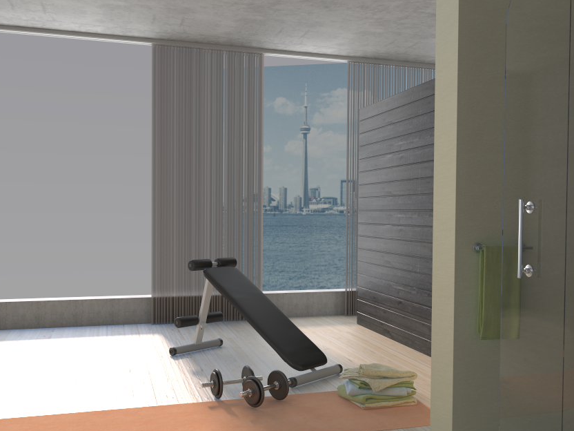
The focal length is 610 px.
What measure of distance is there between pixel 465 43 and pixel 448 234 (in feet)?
2.85

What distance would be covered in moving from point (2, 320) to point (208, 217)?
6.99 feet

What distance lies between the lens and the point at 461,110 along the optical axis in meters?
2.76

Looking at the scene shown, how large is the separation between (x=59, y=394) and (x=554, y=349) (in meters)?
2.86

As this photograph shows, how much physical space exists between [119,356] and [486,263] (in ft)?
10.0

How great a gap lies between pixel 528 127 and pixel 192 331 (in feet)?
13.4

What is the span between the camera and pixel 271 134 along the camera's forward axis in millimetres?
36578

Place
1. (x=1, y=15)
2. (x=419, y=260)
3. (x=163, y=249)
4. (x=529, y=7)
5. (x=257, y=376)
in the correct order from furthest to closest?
(x=163, y=249), (x=1, y=15), (x=419, y=260), (x=257, y=376), (x=529, y=7)

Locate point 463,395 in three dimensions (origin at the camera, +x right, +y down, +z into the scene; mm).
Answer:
(810, 826, 2779)

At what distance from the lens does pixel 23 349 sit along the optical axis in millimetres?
4915

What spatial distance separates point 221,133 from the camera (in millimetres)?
6185

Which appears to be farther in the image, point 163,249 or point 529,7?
point 163,249

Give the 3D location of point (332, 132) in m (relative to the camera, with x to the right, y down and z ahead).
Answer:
(2.67, -4.79, 35.67)

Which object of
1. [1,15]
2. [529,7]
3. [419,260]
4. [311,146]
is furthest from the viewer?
[311,146]

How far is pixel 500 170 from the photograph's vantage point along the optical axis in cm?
282

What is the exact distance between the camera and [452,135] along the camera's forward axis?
2.79 meters

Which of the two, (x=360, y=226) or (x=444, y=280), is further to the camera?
(x=360, y=226)

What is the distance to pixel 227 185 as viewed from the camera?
20.3ft

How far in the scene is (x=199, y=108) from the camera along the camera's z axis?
6119 mm

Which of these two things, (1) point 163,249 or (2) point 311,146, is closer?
(1) point 163,249

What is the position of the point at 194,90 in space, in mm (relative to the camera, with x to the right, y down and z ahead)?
(-909, -1237, 6099)

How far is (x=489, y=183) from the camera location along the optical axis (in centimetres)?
281

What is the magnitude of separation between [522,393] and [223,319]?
417 cm
